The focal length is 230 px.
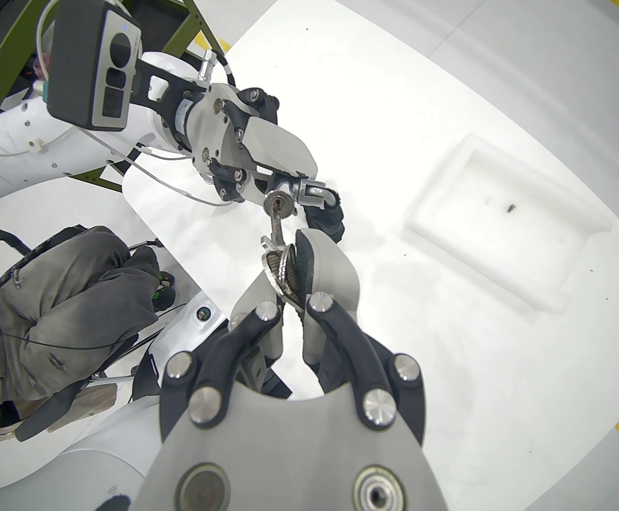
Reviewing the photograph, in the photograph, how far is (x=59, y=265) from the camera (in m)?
0.60

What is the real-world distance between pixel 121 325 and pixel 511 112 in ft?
5.33

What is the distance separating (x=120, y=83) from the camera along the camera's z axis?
13.7cm

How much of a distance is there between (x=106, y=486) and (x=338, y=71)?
0.69 m

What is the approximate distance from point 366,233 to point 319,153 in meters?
0.17

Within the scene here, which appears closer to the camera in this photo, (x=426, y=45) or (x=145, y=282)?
(x=145, y=282)

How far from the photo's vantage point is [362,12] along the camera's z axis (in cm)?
102.8

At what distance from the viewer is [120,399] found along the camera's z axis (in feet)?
3.69

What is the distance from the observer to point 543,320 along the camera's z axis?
33.7 centimetres

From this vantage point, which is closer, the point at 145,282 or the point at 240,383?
the point at 240,383

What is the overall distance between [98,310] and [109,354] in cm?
14.6

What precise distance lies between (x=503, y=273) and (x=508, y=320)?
0.09 m

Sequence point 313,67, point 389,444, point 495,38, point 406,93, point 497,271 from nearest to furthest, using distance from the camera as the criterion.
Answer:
point 389,444 → point 497,271 → point 406,93 → point 313,67 → point 495,38

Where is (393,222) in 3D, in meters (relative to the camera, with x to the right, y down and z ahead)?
(0.162, -0.042, 0.391)

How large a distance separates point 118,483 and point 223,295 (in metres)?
0.28

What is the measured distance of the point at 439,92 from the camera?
38.4 cm

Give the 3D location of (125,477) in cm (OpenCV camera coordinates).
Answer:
(-20.5, 27.5, 24.8)

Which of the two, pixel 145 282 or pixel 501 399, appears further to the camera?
pixel 145 282

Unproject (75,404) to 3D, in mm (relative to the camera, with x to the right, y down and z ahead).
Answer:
(-675, 478, 645)

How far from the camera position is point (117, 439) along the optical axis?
29.1cm

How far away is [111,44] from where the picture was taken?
0.395ft

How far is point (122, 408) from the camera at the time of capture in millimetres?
389

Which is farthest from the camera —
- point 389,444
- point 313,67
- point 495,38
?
point 495,38
